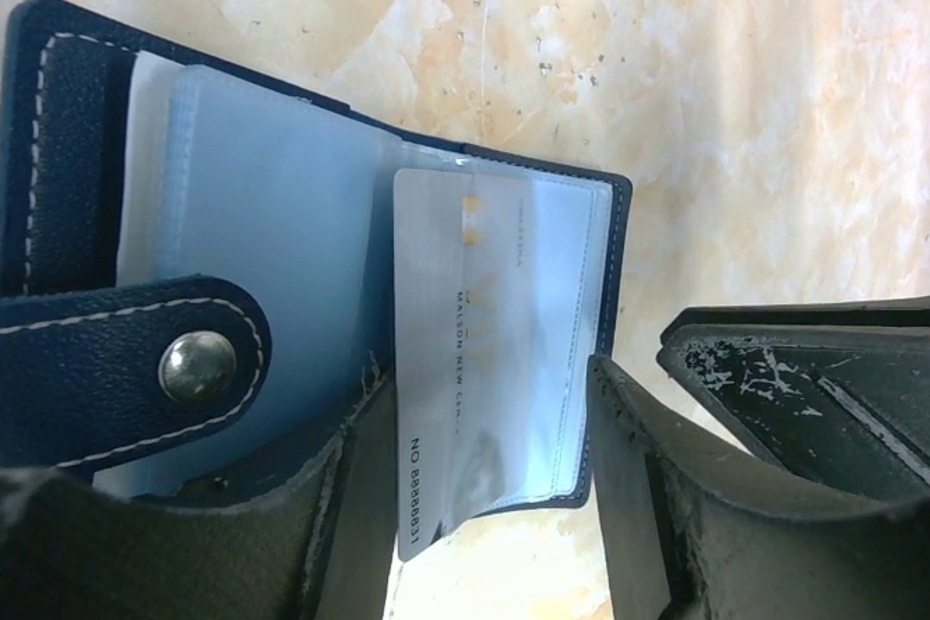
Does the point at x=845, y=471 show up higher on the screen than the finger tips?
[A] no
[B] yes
A
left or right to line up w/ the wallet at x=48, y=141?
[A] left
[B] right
A
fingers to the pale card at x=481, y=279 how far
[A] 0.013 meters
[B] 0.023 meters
B
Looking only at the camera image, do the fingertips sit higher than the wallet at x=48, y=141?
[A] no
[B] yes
A
